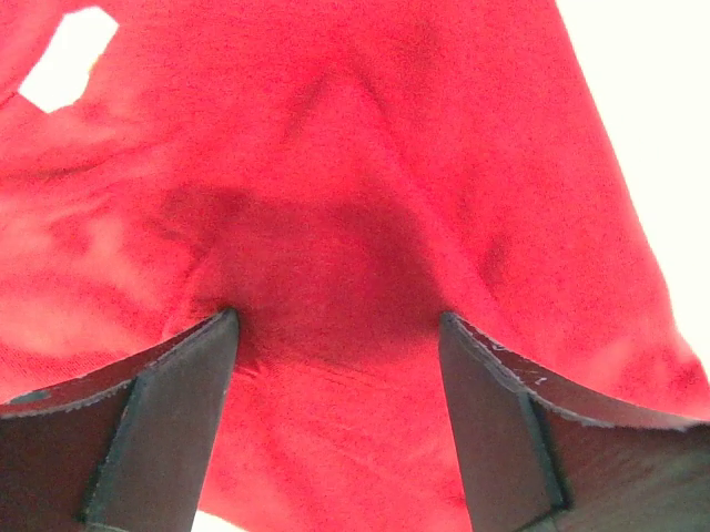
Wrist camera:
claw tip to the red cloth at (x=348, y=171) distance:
5.1 cm
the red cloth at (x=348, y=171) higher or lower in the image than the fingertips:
higher
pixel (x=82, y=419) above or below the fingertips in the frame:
below
